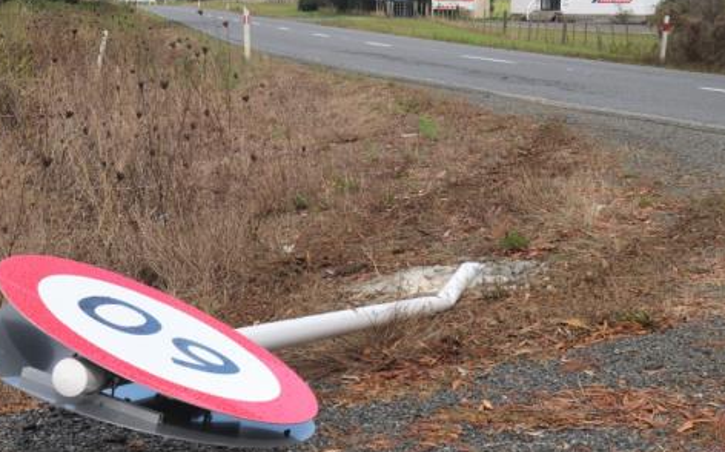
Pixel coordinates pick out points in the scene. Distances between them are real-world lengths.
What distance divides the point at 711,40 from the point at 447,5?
131 ft

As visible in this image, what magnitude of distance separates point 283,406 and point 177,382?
38cm

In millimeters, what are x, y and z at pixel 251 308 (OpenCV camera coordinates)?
(-622, 459, 5632)

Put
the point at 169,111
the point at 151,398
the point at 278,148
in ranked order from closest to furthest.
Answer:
the point at 151,398
the point at 169,111
the point at 278,148

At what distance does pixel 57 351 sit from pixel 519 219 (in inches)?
161

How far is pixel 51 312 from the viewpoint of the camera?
294cm

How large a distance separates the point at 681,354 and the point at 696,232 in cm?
209

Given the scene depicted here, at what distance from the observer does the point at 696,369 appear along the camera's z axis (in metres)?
3.92

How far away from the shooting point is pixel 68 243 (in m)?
5.77

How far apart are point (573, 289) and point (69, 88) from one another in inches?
198

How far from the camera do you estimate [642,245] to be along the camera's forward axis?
5892 millimetres

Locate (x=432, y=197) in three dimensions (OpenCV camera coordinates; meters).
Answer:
(0.53, -0.22, 7.71)

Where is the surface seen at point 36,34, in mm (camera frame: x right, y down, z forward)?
(-3383, -1982, 10457)

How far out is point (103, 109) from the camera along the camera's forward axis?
7768 millimetres

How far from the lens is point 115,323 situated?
3166mm

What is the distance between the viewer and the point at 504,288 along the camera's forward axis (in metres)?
5.50

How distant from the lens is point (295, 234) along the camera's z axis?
7.28 meters

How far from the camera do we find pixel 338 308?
5.63 metres

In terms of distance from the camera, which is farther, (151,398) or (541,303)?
(541,303)

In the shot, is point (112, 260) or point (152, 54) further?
point (152, 54)

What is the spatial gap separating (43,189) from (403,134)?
176 inches

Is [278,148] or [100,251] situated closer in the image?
[100,251]

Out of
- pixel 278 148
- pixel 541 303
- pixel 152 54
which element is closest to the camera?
pixel 541 303
